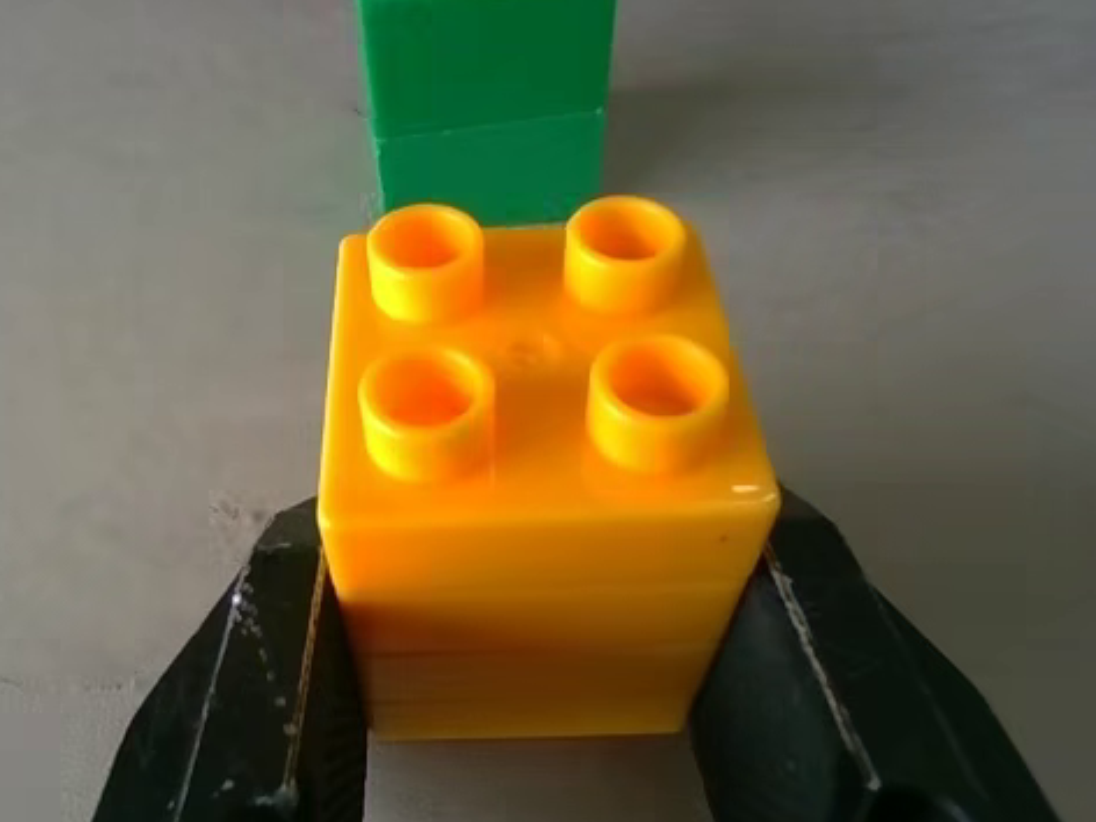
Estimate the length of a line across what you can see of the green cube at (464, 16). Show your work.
Physical size ~ 3.1 cm
Endpoints: (361, 16), (611, 16)
Apparent size = 611 - 361 = 250 px
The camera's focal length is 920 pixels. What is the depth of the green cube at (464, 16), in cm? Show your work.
Depth = focal length * physical size / apparent size = 920 * 3.1 / 250 = 11.4 cm
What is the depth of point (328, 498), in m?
0.070
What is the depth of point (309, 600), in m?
0.072
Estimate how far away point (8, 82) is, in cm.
15.6
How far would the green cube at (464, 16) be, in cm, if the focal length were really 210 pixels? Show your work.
Depth = focal length * physical size / apparent size = 210 * 3.1 / 250 = 2.6 cm
